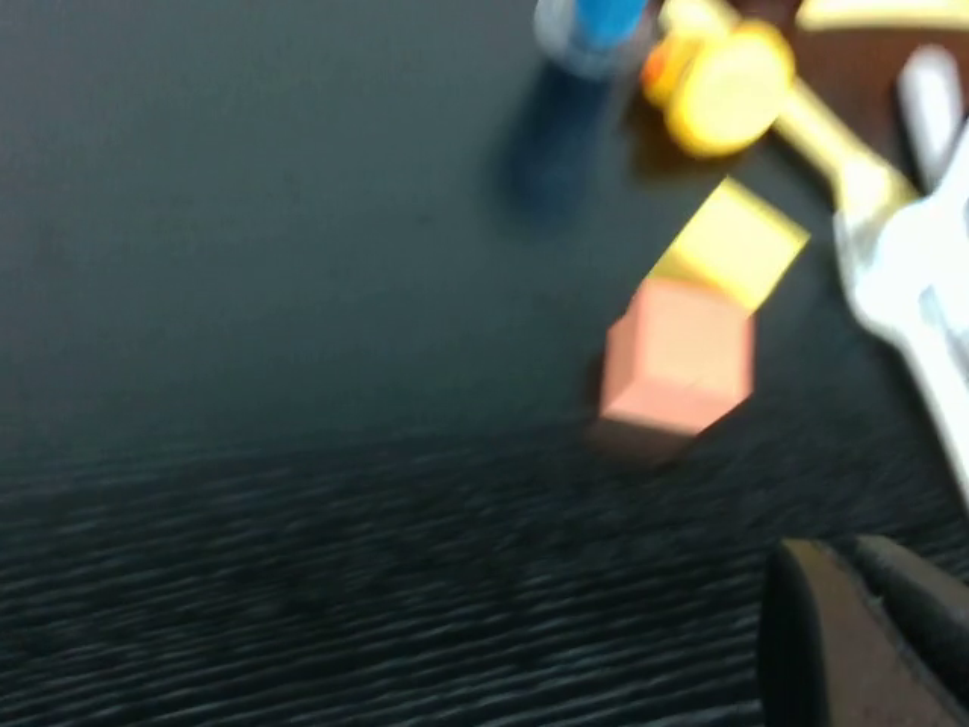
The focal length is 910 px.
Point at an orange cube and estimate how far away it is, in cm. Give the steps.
Position in the image: (677, 370)
Endpoints: (667, 431), (693, 286)
Apparent size = √((693 − 667)² + (431 − 286)²) = 147 px
Real size ≈ 4.9 cm
Distance from the camera = focal length × real size ÷ apparent size = 910 × 4.9 ÷ 147 = 30.3 cm
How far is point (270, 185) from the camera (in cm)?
32.0
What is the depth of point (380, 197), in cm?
32.6
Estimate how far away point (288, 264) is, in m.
0.310
